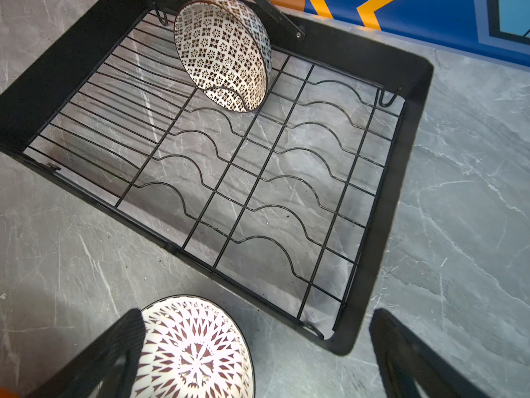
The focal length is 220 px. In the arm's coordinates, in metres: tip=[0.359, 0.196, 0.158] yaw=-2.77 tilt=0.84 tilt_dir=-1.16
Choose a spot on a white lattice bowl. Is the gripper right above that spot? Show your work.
White lattice bowl: at (223, 44)
Where the gripper would land: (265, 299)
Offset right in the picture ≈ -0.047 m
Offset up in the picture ≈ 0.270 m
Picture right, in the arm's axes = (cos(yaw), sin(yaw)) = (cos(-2.77), sin(-2.77)) = (-0.932, -0.363)
Picture up, in the arm's axes = (-sin(yaw), cos(yaw)) = (0.363, -0.932)
Move = offset right · picture right + offset up · picture up = -0.047 · (-0.932, -0.363) + 0.270 · (0.363, -0.932) = (0.142, -0.235) m
New position = tip + move = (0.359, 0.196) + (0.142, -0.235) = (0.501, -0.039) m
Length of the move = √(0.142² + (-0.235)²) = 0.275 m
Lined up (within 0.02 m)? 0.275 ≥ 0.02, so no
